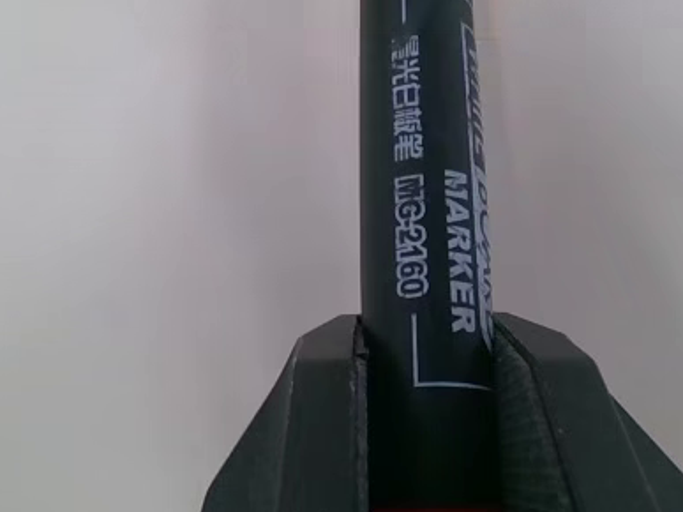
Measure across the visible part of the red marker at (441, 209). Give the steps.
Real size ≈ 1.7 cm
Opposite edges: (361, 213), (488, 207)
Size in the image = √((488 − 361)² + (213 − 207)²) = 127 px
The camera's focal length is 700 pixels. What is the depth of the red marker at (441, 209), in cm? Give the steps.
Depth = focal length × real size / size in the image = 700 × 1.7 / 127 = 9.4 cm
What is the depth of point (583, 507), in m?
0.060
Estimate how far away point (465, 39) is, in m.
0.103
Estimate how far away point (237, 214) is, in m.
0.133
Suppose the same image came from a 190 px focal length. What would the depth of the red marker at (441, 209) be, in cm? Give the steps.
Depth = focal length × real size / size in the image = 190 × 1.7 / 127 = 2.5 cm
